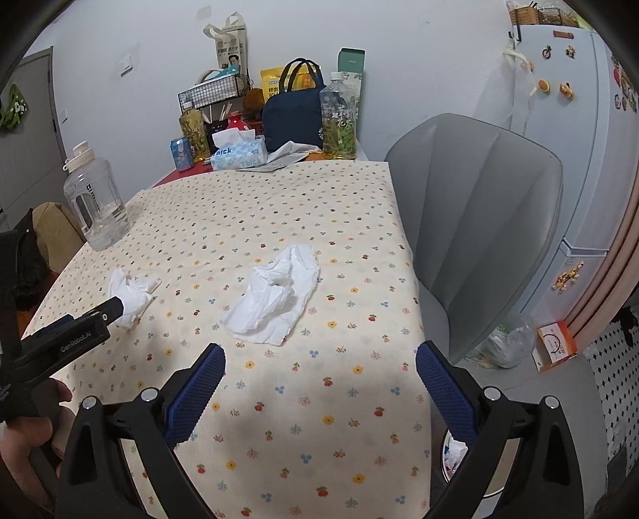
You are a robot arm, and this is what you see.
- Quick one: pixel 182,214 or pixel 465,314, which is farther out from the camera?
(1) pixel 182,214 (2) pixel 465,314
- 2
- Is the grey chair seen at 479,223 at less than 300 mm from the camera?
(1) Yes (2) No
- 2
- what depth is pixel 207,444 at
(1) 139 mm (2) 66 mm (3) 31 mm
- 1
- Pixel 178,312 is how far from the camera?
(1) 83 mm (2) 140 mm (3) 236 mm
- 3
